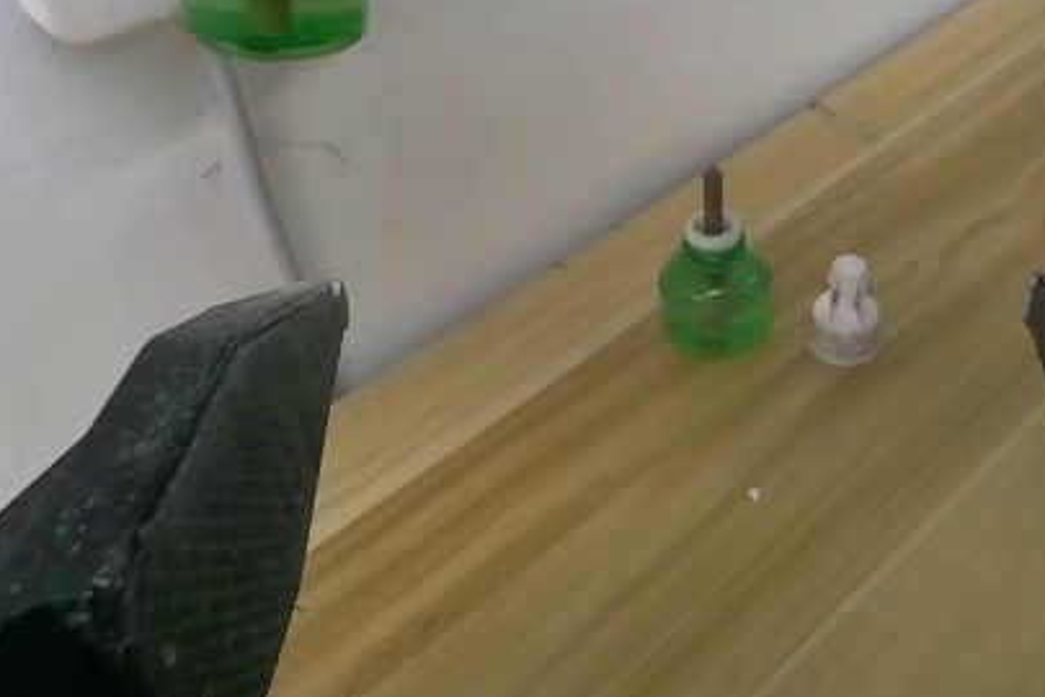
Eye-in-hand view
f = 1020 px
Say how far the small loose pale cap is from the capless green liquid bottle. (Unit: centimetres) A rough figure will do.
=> 5 cm
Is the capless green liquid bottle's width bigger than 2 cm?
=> yes
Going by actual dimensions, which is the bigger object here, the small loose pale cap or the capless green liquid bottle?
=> the capless green liquid bottle
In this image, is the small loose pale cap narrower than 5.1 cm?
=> yes
